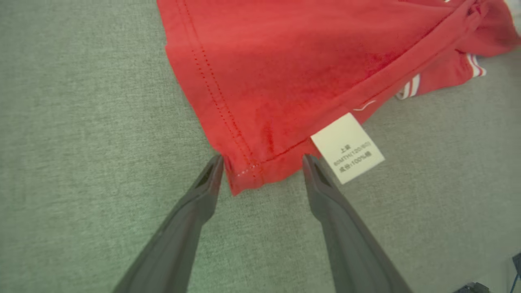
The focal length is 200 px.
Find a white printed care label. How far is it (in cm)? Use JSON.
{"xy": [351, 154], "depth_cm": 11.1}
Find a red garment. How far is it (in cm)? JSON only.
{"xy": [342, 53], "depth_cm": 13.1}
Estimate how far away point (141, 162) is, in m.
0.111
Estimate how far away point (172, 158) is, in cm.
11.4
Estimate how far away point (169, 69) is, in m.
0.124
